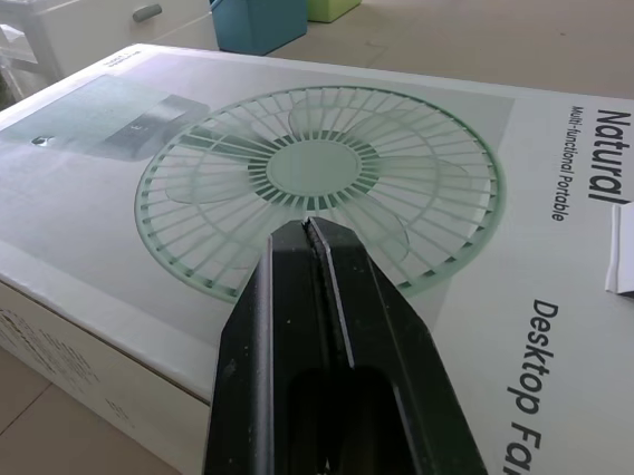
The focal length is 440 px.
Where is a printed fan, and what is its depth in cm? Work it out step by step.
Pixel: (373, 163)
Endpoints: (135, 200), (501, 183)
Span in the image = √((501 - 135)² + (200 - 183)²) = 366 px
Real span ≈ 10.7 cm
Distance from the camera = focal length × real span / span in the image = 440 × 10.7 / 366 = 12.9 cm
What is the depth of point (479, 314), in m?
0.092
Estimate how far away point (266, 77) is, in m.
0.191
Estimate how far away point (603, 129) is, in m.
0.137
